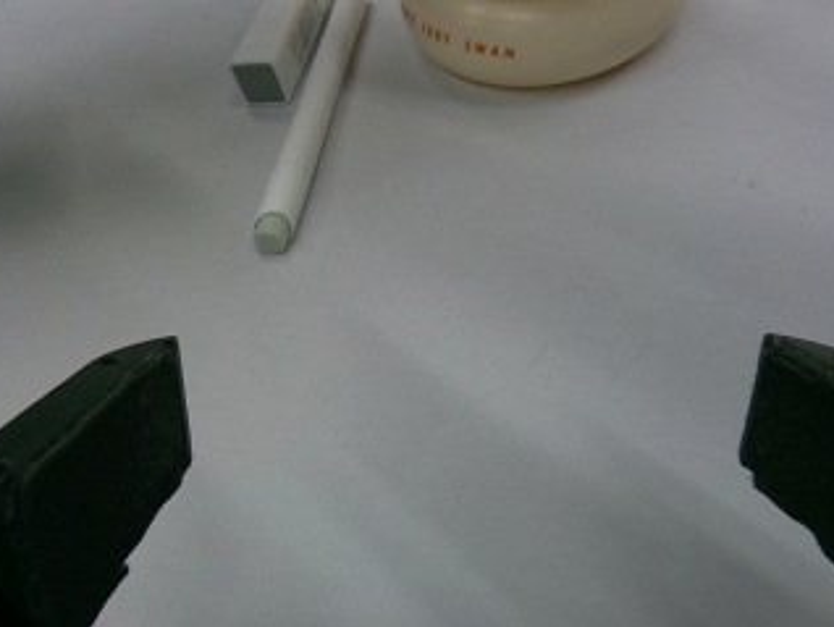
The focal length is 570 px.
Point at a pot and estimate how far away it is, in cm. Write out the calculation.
Location: (538, 35)
Edge pixels: (418, 44), (654, 44)
Size in the image = 654 − 418 = 236 px
Real size ≈ 8.0 cm
Depth = focal length × real size ÷ size in the image = 570 × 8.0 ÷ 236 = 19.3 cm
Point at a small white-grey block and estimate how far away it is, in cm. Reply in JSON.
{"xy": [279, 53], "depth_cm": 21.1}
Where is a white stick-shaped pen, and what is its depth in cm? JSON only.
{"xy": [308, 124], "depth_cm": 19.7}
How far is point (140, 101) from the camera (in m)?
0.24
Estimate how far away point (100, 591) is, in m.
0.07
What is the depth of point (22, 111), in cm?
25.4
